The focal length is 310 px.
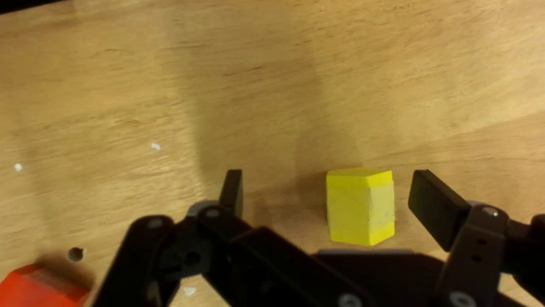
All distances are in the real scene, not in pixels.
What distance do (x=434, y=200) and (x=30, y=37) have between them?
0.784ft

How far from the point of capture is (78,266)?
0.658ft

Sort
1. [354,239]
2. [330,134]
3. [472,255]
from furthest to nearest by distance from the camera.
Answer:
[330,134] → [354,239] → [472,255]

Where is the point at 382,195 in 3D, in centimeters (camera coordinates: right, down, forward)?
(6.3, 2.3, 18.2)

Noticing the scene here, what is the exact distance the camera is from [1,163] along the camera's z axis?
0.191 meters

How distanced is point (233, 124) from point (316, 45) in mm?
75

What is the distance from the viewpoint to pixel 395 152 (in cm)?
21.4

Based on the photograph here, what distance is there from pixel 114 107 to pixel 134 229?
12.0cm

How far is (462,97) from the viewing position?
0.216 metres

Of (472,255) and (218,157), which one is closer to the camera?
(472,255)

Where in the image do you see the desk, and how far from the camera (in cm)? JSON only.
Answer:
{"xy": [255, 64], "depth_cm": 20.0}

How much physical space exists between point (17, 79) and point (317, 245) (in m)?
0.214

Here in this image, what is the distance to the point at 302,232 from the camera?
0.213 meters

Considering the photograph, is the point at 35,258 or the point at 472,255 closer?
the point at 472,255

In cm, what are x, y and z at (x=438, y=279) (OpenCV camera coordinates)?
(3.9, 3.0, 7.4)

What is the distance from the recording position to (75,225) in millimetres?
198

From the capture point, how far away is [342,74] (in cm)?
20.6

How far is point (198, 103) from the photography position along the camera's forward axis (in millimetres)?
199

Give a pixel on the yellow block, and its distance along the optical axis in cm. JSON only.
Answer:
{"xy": [360, 207], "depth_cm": 18.0}
